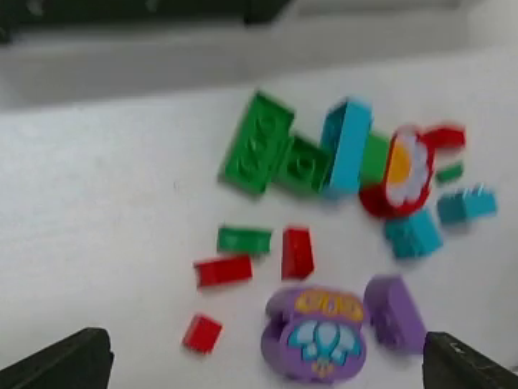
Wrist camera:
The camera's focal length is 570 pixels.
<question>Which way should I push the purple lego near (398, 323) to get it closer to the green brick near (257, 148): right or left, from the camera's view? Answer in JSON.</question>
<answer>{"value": "left"}</answer>
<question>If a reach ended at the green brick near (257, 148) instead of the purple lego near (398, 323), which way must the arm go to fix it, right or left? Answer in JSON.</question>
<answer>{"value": "right"}</answer>
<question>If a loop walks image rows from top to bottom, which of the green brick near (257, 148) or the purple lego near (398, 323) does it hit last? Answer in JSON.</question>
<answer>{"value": "the purple lego"}</answer>
